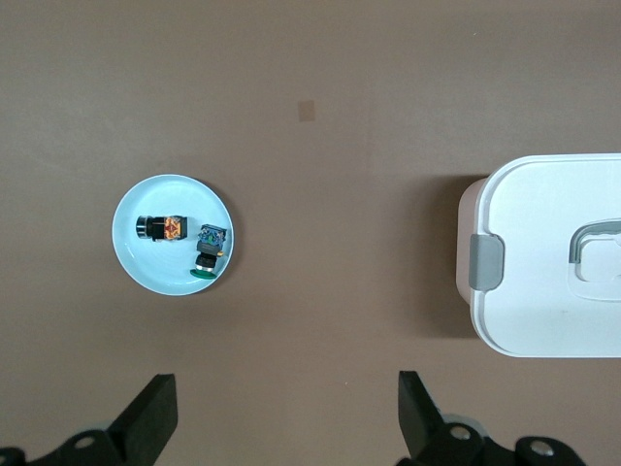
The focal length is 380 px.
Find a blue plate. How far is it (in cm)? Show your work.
Location: (160, 266)
Endpoints: (172, 175), (172, 295)
Size in pixels = 295 - 175 = 120 px
Actual size: about 18.5 cm
Depth = focal length * actual size / size in pixels = 380 * 18.5 / 120 = 58.6 cm
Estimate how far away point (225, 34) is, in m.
0.543
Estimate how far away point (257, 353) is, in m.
0.610
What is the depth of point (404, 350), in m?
0.605
